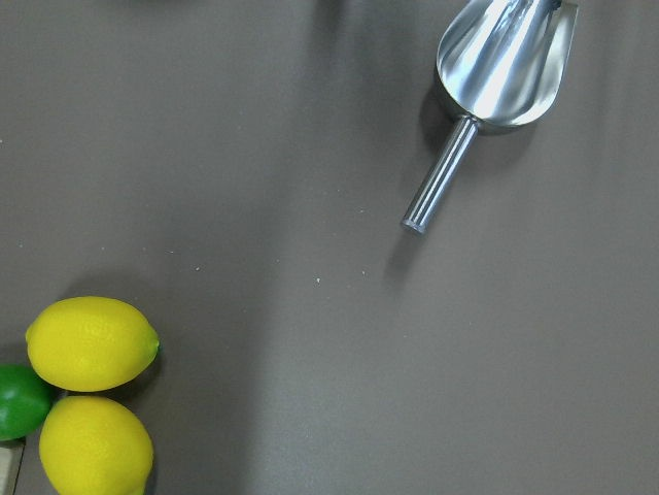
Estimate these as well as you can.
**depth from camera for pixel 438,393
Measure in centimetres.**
~38.6 cm

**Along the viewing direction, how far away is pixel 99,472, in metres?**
~0.318 m

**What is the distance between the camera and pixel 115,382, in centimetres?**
~33.7 cm

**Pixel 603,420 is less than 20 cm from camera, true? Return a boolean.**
false

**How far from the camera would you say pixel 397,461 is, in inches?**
~15.1 in

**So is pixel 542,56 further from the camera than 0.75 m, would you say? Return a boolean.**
false

